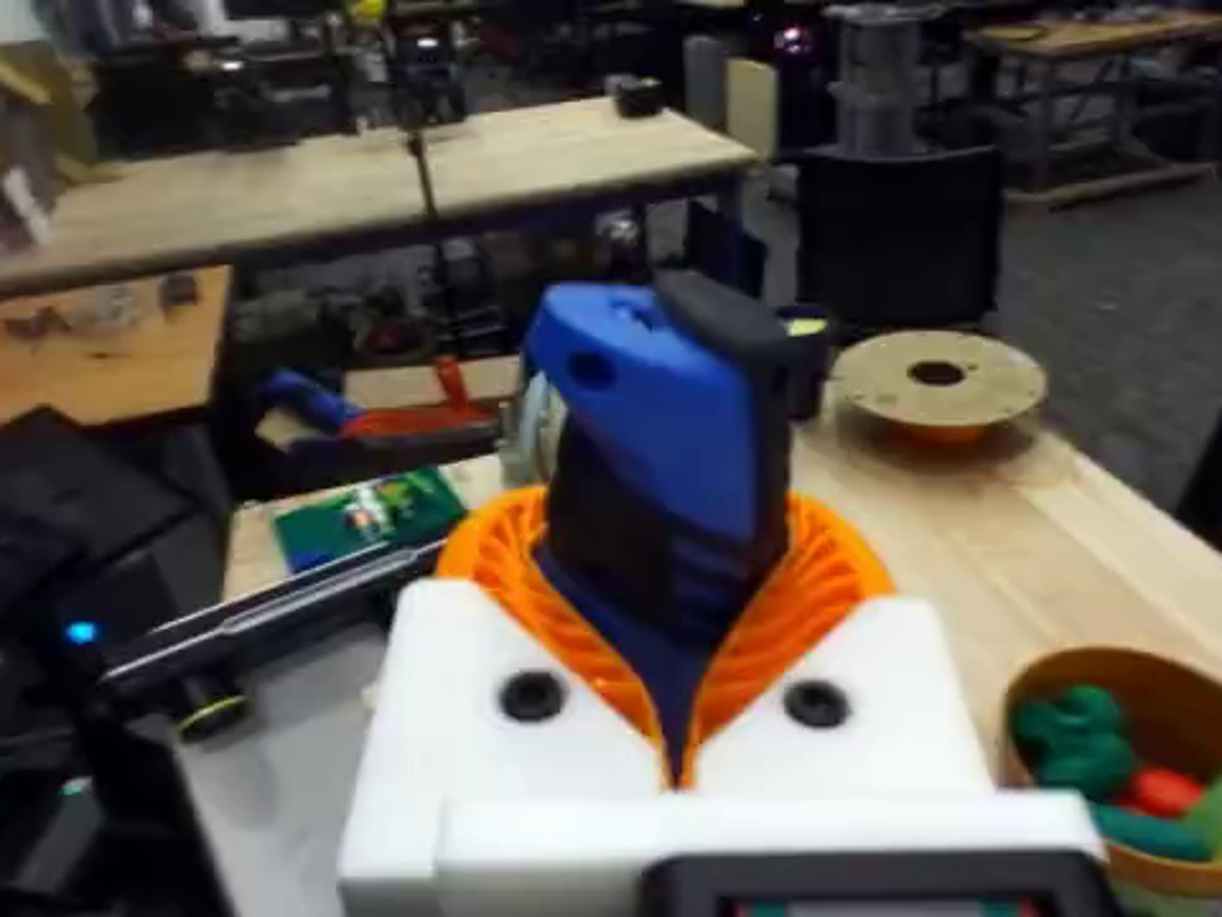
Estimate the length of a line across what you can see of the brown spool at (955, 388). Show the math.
True size: about 20.2 cm
Edges: (841, 388), (1045, 388)
Apparent size = 1045 - 841 = 204 px
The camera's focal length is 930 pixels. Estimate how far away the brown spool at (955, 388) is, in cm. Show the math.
Depth = focal length * true size / apparent size = 930 * 20.2 / 204 = 92.1 cm
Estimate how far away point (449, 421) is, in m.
1.16
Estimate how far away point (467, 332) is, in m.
2.58
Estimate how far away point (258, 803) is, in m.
0.28
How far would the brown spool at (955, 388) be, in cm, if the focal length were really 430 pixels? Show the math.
Depth = focal length * true size / apparent size = 430 * 20.2 / 204 = 42.6 cm
